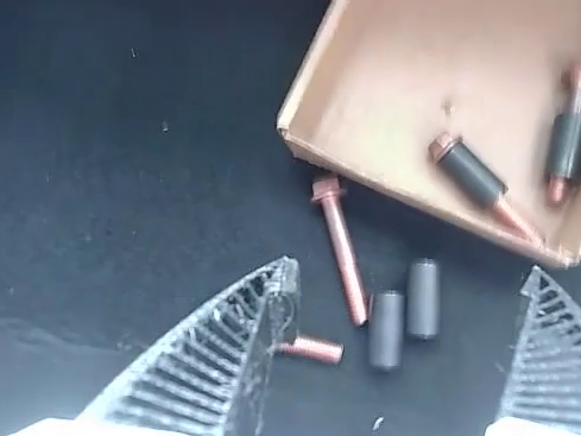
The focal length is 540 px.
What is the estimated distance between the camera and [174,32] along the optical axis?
1.081 ft

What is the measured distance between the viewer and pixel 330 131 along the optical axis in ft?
0.982

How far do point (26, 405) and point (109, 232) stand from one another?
0.101m

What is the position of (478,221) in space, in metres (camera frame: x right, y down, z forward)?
(0.086, 0.002, 0.245)

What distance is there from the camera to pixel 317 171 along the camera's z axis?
11.67 inches

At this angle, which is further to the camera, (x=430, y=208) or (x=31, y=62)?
(x=31, y=62)

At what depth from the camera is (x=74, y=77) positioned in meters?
0.335

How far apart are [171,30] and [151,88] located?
0.039 m

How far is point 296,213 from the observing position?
0.295 m

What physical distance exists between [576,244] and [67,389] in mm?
266

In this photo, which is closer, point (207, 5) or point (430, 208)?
point (430, 208)

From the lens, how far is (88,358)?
0.301 meters

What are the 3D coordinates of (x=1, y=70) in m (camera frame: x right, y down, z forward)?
(-0.181, -0.093, 0.345)

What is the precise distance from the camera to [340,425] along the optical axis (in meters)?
0.274

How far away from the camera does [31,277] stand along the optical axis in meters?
0.316

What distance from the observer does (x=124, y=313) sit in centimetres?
30.2

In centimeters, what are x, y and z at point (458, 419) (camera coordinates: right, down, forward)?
(8.2, 9.8, 26.5)

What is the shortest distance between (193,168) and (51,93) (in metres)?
0.105

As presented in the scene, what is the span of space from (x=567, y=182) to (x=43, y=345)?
29.0cm

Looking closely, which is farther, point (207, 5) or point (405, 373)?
point (207, 5)

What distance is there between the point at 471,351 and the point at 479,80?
0.144 meters
